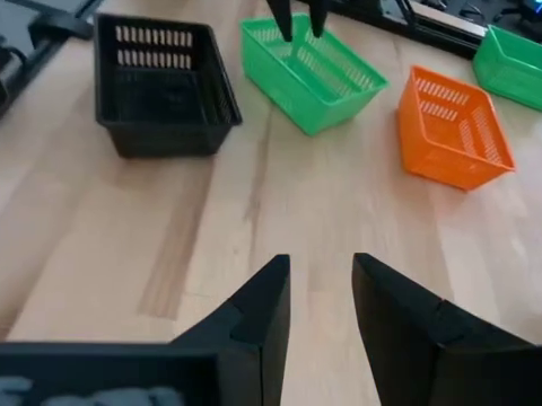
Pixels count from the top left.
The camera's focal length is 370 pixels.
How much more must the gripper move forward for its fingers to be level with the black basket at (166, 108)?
27.9 centimetres
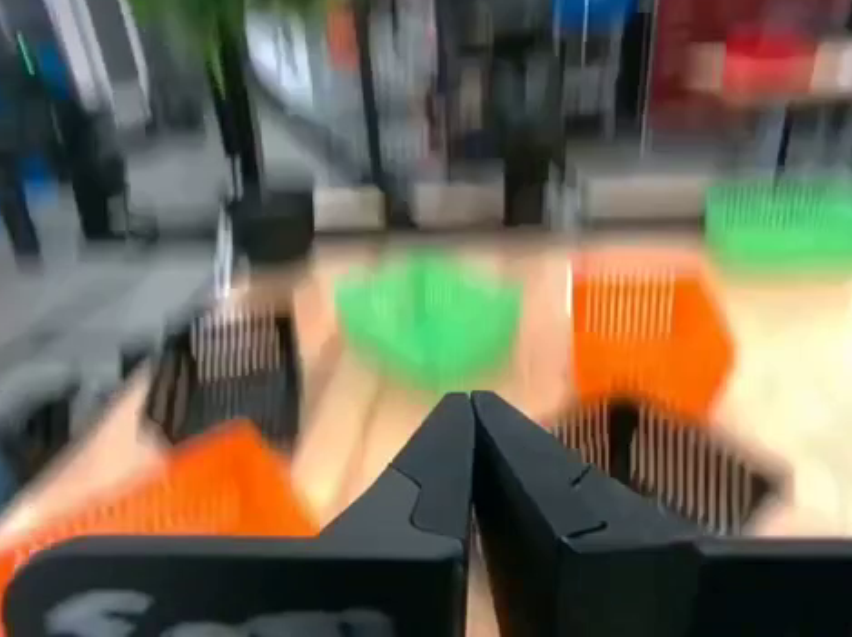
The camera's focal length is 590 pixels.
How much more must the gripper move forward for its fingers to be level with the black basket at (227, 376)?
36.7 centimetres
